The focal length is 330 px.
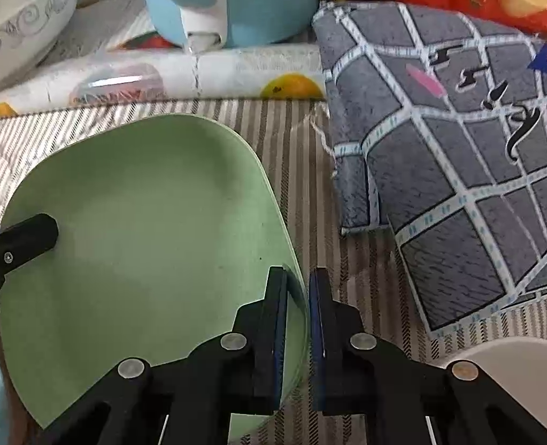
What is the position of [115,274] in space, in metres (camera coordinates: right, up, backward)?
(-0.081, -0.028, -0.155)

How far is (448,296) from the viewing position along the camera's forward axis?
0.354 ft

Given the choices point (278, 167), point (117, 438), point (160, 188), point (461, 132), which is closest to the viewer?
point (117, 438)

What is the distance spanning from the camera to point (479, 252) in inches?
4.02

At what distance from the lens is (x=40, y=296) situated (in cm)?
13.7

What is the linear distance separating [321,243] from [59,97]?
210 mm

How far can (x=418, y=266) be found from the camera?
0.386 ft

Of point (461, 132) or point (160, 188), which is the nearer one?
point (461, 132)

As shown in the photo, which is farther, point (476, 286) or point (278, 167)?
point (278, 167)

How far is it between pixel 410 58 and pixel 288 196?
0.331 ft

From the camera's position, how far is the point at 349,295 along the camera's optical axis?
15.9 centimetres

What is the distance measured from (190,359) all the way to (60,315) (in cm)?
11.3

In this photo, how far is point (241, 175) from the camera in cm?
15.1

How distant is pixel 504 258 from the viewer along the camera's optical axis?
0.098 meters

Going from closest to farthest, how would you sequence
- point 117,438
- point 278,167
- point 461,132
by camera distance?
point 117,438 → point 461,132 → point 278,167

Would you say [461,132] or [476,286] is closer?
[476,286]

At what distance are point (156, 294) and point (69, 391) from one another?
0.233 feet

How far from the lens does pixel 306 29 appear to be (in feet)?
0.738

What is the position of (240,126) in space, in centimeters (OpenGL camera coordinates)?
(-2.1, 6.0, -19.9)

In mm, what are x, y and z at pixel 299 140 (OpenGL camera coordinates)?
(15, 49, -195)

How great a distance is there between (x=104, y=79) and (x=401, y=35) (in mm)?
190

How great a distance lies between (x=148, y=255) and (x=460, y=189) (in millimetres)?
145

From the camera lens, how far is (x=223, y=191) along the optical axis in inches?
6.31
